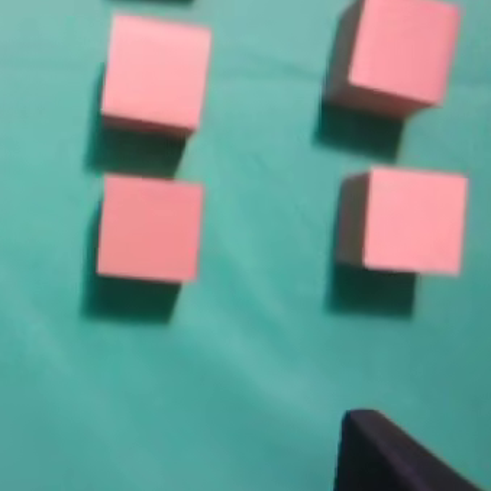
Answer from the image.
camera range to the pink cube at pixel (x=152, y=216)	22 cm
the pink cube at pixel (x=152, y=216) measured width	3 cm
